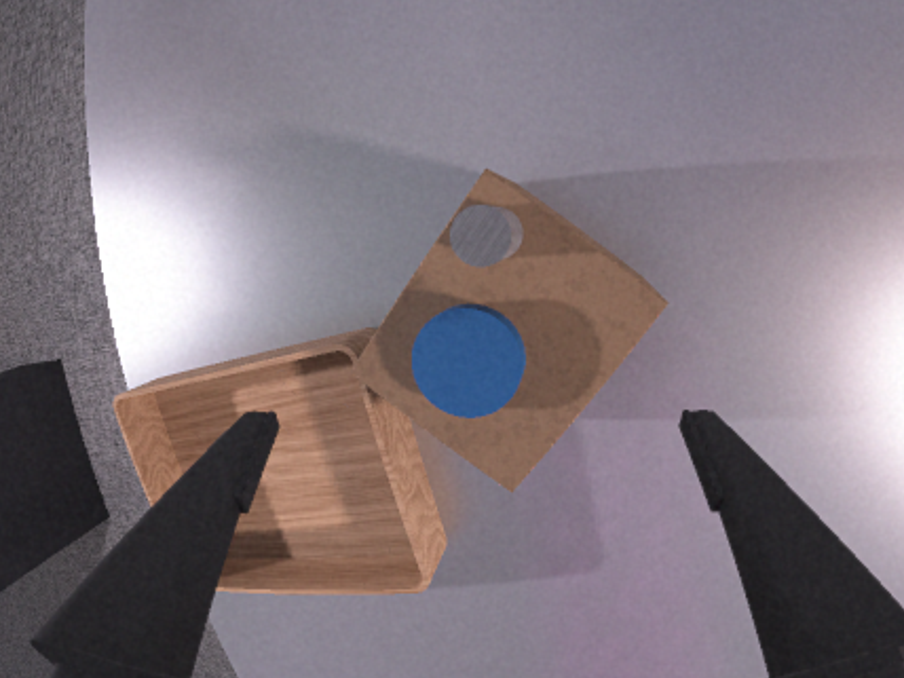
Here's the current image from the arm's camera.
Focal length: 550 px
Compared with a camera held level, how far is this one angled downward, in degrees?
71°
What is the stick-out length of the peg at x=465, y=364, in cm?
0.7 centimetres
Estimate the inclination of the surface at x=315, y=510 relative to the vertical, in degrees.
90°
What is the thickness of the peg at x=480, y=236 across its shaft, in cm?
1.3 centimetres
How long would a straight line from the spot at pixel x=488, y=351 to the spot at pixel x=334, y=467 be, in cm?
12.6 centimetres
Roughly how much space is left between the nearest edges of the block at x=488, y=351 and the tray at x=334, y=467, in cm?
1.2 centimetres
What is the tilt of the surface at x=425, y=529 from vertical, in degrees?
0°
